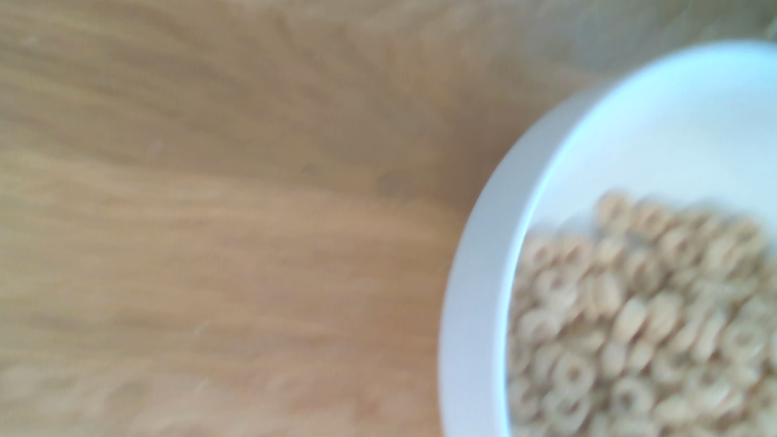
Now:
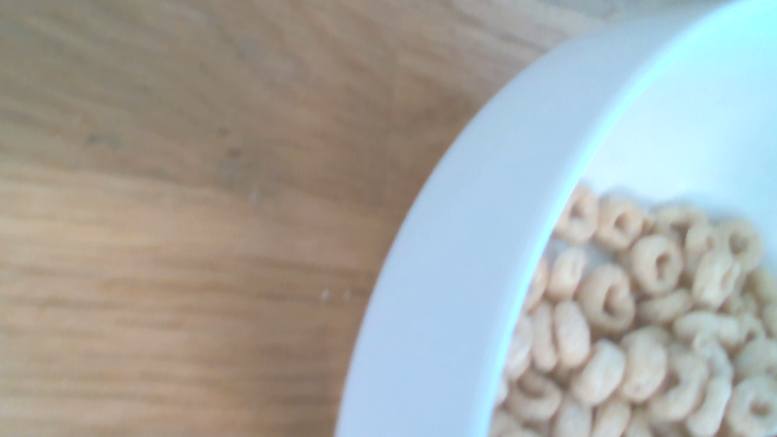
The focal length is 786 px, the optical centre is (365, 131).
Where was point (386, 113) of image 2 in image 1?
[481, 149]
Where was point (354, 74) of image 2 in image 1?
[458, 125]
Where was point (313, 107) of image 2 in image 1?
[433, 146]
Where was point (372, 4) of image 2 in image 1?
[468, 80]
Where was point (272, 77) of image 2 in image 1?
[406, 129]
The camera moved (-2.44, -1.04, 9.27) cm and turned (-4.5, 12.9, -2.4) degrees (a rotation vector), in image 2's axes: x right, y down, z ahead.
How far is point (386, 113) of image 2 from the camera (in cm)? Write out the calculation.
In image 1: (481, 149)
Lens distortion: small
Without the rotation = (481, 149) rotated by (4.5, -12.9, 2.4) degrees = (304, 88)
Parallax in x = 304 − 386 = -82 px
Pixels from centre = 304 − 365 = -61 px
Depth = (focal length × move right − pixels from centre × move ahead) ÷ parallax = (786 × (-2.44) − (-61) × 9.27) ÷ (-82) = (-1917.84 − (-565.47)) ÷ (-82) = -1352.37 ÷ (-82) = 16.5 cm
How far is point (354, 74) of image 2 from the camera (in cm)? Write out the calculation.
In image 1: (458, 125)
Lens distortion: small
Without the rotation = (458, 125) rotated by (4.5, -12.9, 2.4) degrees = (282, 63)
Parallax in x = 282 − 354 = -72 px
Pixels from centre = 282 − 365 = -83 px
Depth = (focal length × move right − pixels from centre × move ahead) ÷ parallax = (786 × (-2.44) − (-83) × 9.27) ÷ (-72) = (-1917.84 − (-769.41)) ÷ (-72) = -1148.43 ÷ (-72) = 16.0 cm
